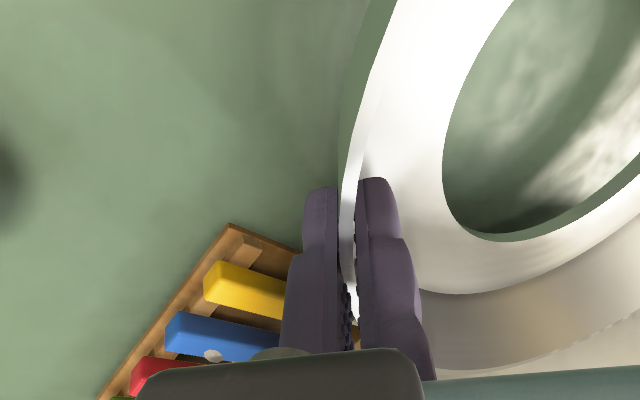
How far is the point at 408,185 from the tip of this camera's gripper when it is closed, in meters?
0.025

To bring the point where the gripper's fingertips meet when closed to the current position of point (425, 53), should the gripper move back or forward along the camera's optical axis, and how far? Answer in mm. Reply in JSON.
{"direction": "back", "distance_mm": 19}

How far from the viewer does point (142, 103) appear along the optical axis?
0.381ft

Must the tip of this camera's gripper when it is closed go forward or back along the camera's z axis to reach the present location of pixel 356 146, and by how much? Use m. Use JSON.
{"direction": "back", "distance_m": 0.049}

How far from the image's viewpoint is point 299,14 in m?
0.116

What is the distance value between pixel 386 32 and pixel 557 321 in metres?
0.189

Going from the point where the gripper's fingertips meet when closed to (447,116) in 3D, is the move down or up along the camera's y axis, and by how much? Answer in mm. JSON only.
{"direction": "up", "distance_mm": 27}

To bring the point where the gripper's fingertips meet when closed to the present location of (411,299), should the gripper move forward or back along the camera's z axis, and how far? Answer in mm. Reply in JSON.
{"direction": "back", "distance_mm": 42}

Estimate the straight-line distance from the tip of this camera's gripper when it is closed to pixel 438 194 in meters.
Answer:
0.039

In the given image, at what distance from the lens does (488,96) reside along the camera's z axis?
15.8 cm

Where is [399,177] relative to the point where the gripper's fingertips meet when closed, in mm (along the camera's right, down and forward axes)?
(19, -8, 4)

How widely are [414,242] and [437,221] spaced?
1.2 cm

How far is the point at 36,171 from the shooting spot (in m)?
0.118

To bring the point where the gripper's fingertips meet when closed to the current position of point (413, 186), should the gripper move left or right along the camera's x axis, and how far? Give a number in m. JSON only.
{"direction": "right", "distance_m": 0.025}

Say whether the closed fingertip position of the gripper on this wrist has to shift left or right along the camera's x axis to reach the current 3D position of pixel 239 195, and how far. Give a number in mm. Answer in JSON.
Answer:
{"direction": "left", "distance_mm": 42}

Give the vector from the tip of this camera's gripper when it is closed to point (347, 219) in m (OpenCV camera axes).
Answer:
(-0.002, 0.004, -0.038)

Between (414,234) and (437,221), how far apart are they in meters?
0.011

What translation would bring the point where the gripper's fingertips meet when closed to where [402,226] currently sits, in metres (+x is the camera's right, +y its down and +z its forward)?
(0.023, 0.010, 0.019)

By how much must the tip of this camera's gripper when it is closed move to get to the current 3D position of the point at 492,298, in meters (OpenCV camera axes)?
(0.081, 0.051, 0.067)

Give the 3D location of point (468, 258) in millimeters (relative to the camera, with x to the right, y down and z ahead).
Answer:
(68, 27, 164)
